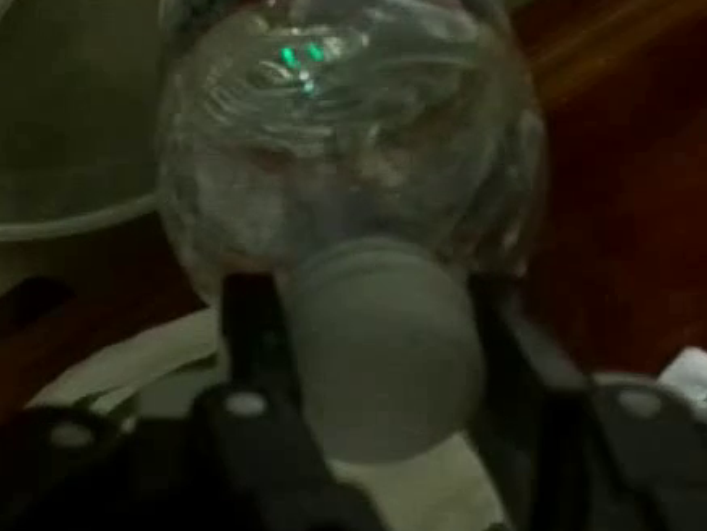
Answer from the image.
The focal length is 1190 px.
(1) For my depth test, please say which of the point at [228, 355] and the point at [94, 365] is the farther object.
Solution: the point at [94, 365]
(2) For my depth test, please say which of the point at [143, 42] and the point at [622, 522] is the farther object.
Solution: the point at [143, 42]
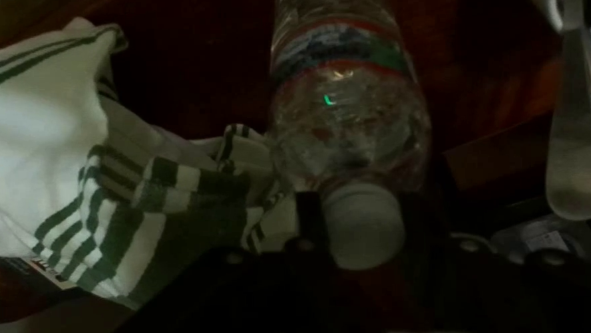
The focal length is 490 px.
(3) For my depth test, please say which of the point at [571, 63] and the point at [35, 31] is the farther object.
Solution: the point at [35, 31]
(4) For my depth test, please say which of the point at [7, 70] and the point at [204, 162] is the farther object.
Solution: the point at [204, 162]
